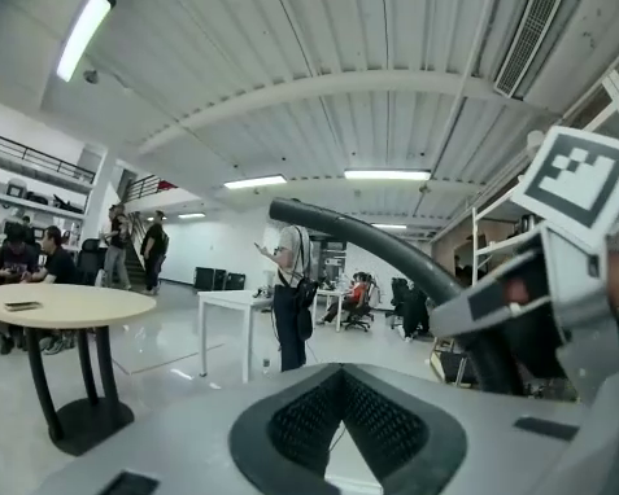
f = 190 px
Prompt: Estimate the camera's range to point <190, 284>.
(A) 580 centimetres
(B) 3534 centimetres
(C) 1060 centimetres
(D) 1935 centimetres
Response: (A)

Prompt: Which of point <408, 125> and point <182, 126> is at the front, depth-wise?
(A) point <408, 125>
(B) point <182, 126>
Response: (A)

Prompt: how far away is point <485, 263> from the camera in this shot
(A) 180 centimetres
(B) 87 centimetres
Response: (A)

Prompt: Depth estimate for point <465, 171>, please.
(A) 256 centimetres
(B) 134 centimetres
Response: (A)

